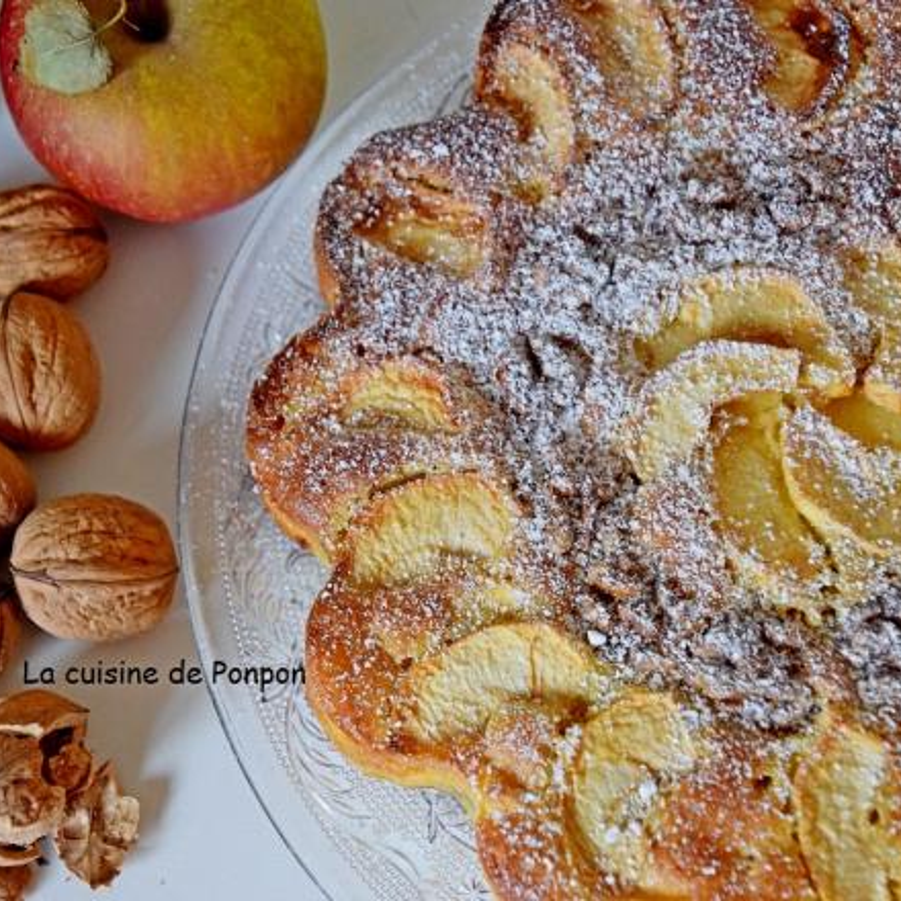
Prompt: Hey, how wide's the baked apple slice at (756, 322), in cm? Use a full sentence.
Response: For the baked apple slice at (756, 322), the width is 1.6 cm.

Prompt: the depth at the baked apple slice at (756, 322), in cm? Use a full sentence.
Response: Looking through the camera, the baked apple slice at (756, 322) is about 49.8 cm away.

